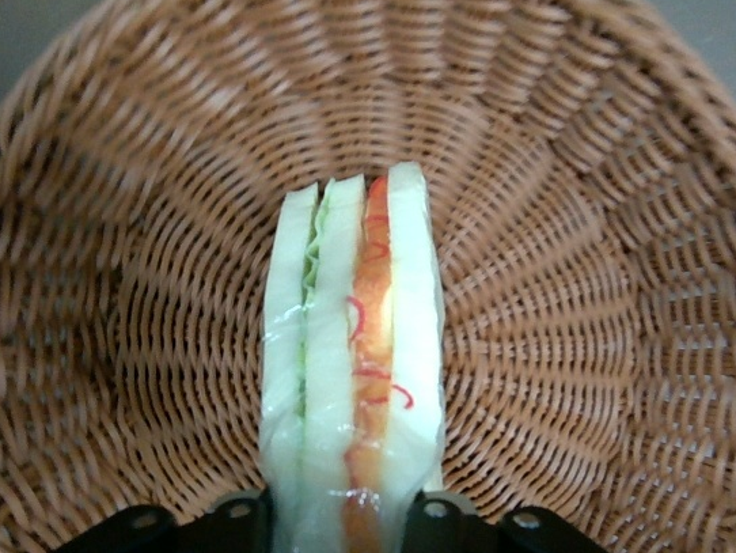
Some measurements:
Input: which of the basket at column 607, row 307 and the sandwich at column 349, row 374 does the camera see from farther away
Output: the basket
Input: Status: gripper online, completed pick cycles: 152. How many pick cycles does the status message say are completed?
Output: 152 cycles
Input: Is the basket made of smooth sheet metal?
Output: No, the basket is woven like wicker.
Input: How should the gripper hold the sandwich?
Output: Grip it gently so the soft bread isn't crushed and the filling isn't squeezed out.
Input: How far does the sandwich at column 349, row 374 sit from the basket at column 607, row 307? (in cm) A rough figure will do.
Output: 13 centimetres
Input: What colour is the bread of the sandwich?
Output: White
